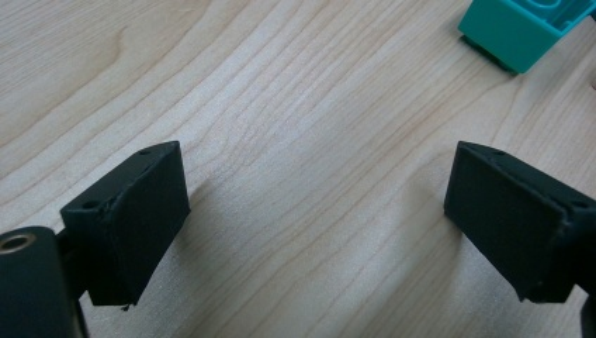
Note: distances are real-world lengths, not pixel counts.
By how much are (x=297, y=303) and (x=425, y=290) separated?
0.126ft

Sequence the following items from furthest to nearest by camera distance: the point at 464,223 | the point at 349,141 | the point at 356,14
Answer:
the point at 356,14 → the point at 349,141 → the point at 464,223

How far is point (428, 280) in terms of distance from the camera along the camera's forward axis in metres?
0.092

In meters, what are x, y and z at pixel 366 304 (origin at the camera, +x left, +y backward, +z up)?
(-0.020, -0.089, -0.040)

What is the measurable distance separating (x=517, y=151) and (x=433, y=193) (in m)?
0.037

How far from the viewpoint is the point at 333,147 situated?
0.355 feet

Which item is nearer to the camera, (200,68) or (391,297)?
(391,297)

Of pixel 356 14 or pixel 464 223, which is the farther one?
pixel 356 14

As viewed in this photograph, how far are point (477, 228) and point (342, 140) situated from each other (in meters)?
0.052

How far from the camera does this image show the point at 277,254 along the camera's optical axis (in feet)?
0.308

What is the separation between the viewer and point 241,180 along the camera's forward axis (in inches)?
4.05

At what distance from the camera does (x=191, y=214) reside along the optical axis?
3.87 inches

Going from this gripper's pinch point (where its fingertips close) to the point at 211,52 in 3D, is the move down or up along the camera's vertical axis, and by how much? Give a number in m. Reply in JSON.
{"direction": "up", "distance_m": 0.042}

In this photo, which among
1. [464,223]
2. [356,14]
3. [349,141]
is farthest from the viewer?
[356,14]

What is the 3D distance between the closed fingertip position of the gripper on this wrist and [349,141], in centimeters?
1.5

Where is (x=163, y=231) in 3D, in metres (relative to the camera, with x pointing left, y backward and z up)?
(0.033, -0.075, -0.015)

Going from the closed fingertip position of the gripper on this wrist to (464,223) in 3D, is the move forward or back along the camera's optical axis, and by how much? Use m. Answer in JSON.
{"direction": "back", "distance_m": 0.028}

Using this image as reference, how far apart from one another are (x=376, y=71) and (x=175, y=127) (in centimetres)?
8.0

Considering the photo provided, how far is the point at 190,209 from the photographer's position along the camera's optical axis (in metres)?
0.099

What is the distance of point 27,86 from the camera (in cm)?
11.5

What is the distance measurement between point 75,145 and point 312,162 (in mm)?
84

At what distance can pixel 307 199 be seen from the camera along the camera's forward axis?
0.331 feet

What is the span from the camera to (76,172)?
0.337 feet

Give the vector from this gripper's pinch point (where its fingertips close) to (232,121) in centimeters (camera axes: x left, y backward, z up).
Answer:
(2.9, -0.4, 1.3)

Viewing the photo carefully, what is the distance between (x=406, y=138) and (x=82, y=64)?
129 mm

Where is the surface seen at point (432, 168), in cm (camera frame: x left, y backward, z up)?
(-4.7, -10.6, 0.0)

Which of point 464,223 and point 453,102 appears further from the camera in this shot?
point 453,102
